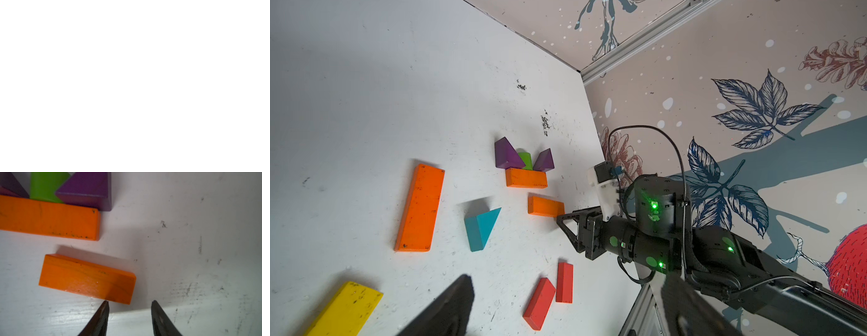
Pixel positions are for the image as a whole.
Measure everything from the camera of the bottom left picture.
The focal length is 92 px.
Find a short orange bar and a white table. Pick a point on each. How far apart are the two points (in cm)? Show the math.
Short orange bar: pixel (86, 277), depth ≈ 8.8 cm
White table: pixel (184, 243), depth ≈ 11.4 cm
Difference in the image plane ≈ 11.5 cm
Depth difference = 11.4 − 8.8 = 2.6 cm
Distance = √(difference in the image plane² + depth difference²) = √(11.5² + 2.6²) = 11.8 cm
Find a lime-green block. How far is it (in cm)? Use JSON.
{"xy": [45, 186], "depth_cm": 8.3}
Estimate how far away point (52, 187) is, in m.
0.084
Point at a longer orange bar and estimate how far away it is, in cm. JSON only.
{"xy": [48, 217], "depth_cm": 8.3}
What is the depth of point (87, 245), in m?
0.101
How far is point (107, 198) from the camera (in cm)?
7.6
